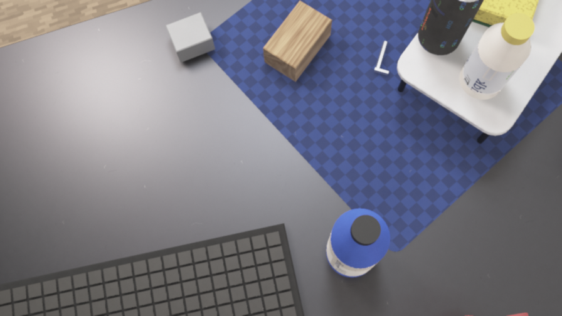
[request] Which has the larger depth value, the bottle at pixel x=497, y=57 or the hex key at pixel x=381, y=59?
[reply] hex key
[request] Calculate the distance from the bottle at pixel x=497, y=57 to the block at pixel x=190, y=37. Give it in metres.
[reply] 0.404
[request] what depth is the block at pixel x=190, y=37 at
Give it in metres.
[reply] 0.836
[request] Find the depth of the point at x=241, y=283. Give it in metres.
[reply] 0.762
